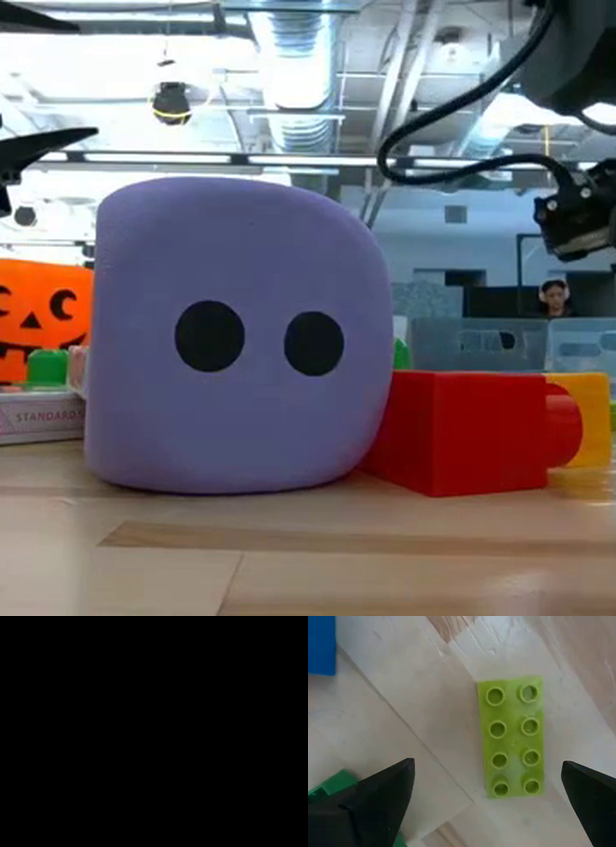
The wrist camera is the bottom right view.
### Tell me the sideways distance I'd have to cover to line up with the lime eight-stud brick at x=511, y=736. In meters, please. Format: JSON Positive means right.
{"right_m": 0.011}

